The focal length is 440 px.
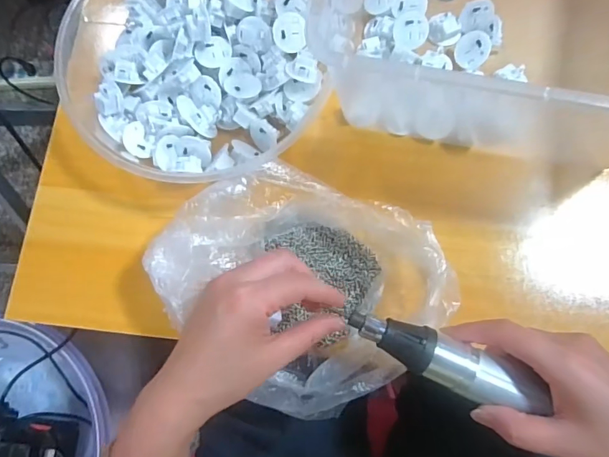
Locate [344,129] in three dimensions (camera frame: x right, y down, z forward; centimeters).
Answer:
(3.7, -9.3, 41.5)

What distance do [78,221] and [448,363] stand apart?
35.0cm

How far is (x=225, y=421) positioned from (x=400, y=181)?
0.892 feet

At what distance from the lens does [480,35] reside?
0.411 meters

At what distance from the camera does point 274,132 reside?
15.49 inches

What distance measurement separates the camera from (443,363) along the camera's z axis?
282 millimetres

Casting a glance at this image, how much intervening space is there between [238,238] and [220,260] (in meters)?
0.024

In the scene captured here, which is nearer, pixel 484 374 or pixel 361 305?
pixel 484 374

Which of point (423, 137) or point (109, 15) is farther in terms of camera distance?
point (109, 15)

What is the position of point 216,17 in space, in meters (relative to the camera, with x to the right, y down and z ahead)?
(-0.082, -0.195, 0.409)

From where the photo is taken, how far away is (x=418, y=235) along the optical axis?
361 mm

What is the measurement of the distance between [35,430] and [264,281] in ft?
1.435

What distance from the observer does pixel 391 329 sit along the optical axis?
0.288 m

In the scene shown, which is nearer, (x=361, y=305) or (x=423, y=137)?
(x=361, y=305)

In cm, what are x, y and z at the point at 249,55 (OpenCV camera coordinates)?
(-5.2, -16.3, 41.5)

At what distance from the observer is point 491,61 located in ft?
1.438

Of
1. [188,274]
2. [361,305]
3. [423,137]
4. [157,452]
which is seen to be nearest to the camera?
[157,452]

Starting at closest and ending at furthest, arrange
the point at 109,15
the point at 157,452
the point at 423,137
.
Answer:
1. the point at 157,452
2. the point at 423,137
3. the point at 109,15

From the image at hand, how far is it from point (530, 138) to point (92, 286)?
1.387 ft

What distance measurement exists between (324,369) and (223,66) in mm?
284

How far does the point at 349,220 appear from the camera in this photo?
0.360 m

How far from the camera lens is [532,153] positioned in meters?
0.403

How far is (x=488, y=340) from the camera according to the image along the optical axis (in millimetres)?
289
